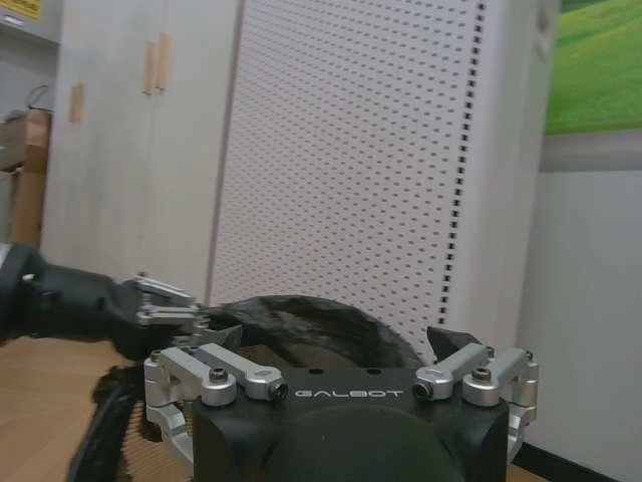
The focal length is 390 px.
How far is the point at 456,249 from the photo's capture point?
50.1cm

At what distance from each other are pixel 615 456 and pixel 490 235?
2.072 feet

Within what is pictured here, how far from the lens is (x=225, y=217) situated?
83.0 cm

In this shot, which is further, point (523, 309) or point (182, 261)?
point (182, 261)

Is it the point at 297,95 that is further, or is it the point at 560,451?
the point at 560,451

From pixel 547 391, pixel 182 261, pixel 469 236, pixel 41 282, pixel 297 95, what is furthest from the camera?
pixel 182 261

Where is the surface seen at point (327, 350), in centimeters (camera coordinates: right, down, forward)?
(0.9, 8.5, 31.2)

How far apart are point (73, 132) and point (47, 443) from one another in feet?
4.454

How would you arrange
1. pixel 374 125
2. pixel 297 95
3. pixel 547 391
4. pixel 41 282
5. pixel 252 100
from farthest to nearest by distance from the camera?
1. pixel 547 391
2. pixel 252 100
3. pixel 297 95
4. pixel 374 125
5. pixel 41 282

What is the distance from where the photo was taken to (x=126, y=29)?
1.366 meters

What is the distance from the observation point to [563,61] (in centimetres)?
89.3

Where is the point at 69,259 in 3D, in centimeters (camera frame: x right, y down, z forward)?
(-102.2, 6.6, 161.8)

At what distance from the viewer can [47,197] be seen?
1.888m

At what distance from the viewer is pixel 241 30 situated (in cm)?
91.6

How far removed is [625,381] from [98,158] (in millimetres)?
1704

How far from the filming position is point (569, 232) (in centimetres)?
86.6

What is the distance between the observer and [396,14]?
0.579 m

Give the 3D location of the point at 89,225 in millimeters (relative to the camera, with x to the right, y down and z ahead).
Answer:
(-861, -69, 1485)

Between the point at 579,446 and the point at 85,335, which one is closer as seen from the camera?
the point at 85,335

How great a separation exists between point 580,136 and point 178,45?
105.9 cm

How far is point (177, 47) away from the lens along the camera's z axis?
1.112 meters

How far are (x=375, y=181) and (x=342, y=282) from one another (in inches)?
6.35

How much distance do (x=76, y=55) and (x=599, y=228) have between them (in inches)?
80.23
